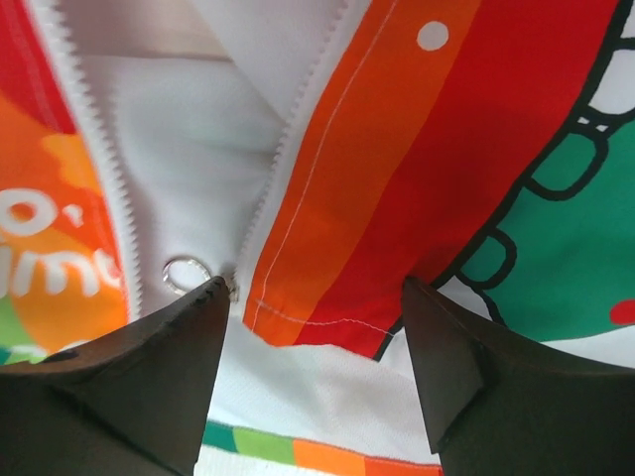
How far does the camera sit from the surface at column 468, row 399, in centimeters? Approximately 8.6 cm
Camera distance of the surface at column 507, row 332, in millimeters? Approximately 92 mm
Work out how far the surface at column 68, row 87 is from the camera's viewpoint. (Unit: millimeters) Approximately 118 mm
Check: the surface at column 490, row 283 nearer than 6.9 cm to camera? Nope
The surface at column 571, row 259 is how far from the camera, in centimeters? Approximately 12.0 cm
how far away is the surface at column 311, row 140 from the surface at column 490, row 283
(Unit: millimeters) Approximately 77 mm
